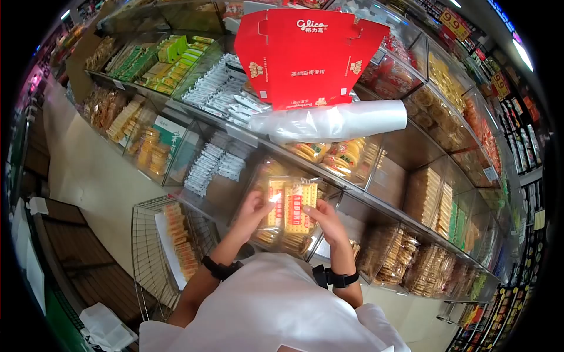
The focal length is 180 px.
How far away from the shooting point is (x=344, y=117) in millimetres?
396

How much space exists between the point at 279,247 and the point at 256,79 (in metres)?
0.537

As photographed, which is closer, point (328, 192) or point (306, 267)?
point (306, 267)

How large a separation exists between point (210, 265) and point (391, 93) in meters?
0.641

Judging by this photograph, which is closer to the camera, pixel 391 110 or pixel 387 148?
pixel 391 110

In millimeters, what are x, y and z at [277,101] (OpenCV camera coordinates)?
(-8, -188, 405)

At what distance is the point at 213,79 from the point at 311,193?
18.22 inches

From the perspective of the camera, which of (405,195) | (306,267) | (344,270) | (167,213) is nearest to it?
(344,270)

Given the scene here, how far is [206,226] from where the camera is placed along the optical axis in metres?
0.846

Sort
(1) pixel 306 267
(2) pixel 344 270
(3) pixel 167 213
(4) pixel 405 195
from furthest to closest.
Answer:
1. (3) pixel 167 213
2. (4) pixel 405 195
3. (1) pixel 306 267
4. (2) pixel 344 270

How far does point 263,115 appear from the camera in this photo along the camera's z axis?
37.2cm

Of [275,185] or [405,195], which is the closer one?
[275,185]

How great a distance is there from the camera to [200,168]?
732mm

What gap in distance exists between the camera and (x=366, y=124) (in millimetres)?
379

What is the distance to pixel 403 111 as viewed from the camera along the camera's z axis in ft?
1.137

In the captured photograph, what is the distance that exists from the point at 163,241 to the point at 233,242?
71.5 centimetres

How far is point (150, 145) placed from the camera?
2.101 feet

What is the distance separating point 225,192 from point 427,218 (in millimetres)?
837

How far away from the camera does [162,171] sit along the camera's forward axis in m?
0.672

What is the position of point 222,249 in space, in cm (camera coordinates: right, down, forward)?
(-12.0, 14.6, 34.3)

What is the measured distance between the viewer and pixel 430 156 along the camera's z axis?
54.7 centimetres

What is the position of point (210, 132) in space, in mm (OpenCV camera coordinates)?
(-319, -217, 756)

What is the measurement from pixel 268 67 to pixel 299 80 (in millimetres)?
75
